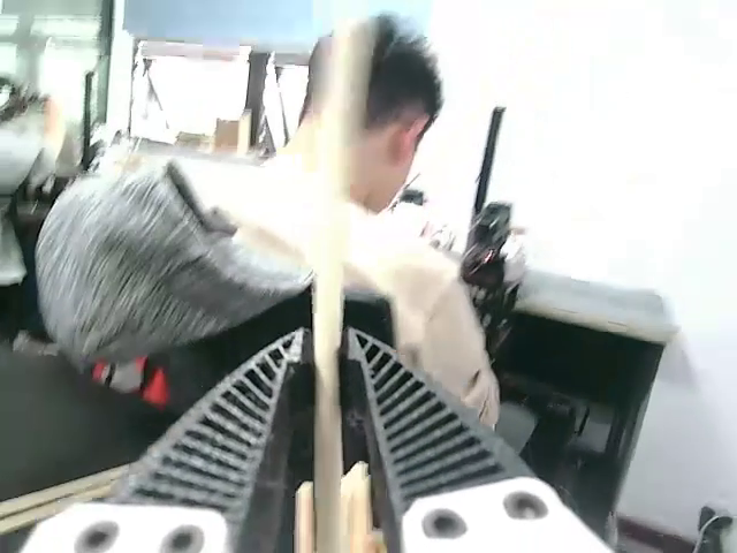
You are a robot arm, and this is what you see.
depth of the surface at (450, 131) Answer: 184 centimeters.
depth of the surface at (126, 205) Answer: 39 centimeters.
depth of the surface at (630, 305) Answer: 153 centimeters.
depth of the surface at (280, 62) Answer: 224 centimeters.
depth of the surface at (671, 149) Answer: 155 centimeters.
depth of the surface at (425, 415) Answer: 10 centimeters.
